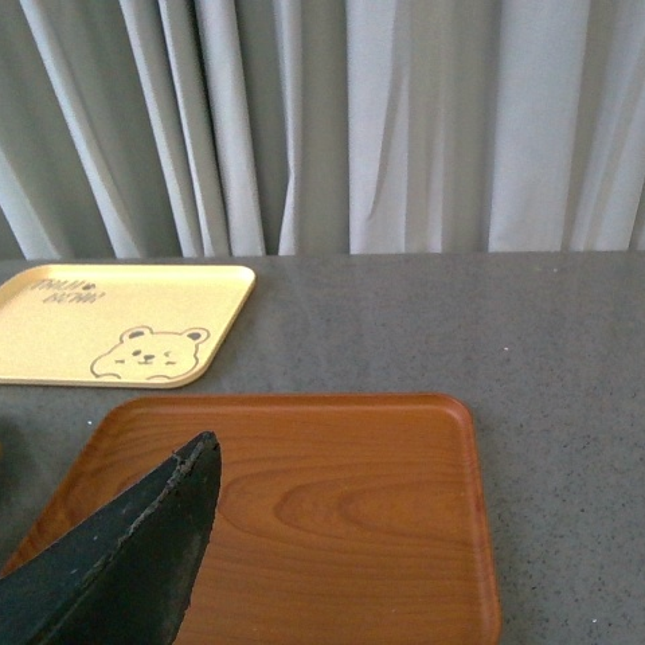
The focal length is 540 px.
Query: Work out how far the brown wood-grain tray seen at (351,538) is from the camera's viewpoint.
Result: Approximately 35.3 centimeters.
Query: left or right of the gripper, the brown wood-grain tray seen at (351,538)?
Result: Left.
Query: Operator here: in the gripper camera, should I jog up or down to aim at the brown wood-grain tray seen at (351,538)?
Result: Down.
